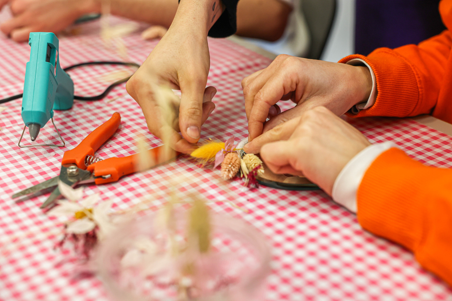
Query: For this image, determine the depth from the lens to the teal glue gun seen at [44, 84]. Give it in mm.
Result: The z-distance from the camera to the teal glue gun seen at [44, 84] is 618 mm.
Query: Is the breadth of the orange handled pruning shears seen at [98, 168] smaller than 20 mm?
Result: no
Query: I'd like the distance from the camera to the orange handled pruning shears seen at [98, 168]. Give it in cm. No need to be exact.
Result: The camera sees the orange handled pruning shears seen at [98, 168] at a depth of 56 cm.
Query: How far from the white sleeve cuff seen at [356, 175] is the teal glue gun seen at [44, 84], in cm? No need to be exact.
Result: The actual distance between the teal glue gun seen at [44, 84] and the white sleeve cuff seen at [356, 175] is close to 34 cm.
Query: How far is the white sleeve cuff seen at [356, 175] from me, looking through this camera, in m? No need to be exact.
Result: The depth of the white sleeve cuff seen at [356, 175] is 0.51 m.
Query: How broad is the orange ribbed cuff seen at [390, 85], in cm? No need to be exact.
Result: To grasp the orange ribbed cuff seen at [390, 85], the gripper must open about 9 cm.
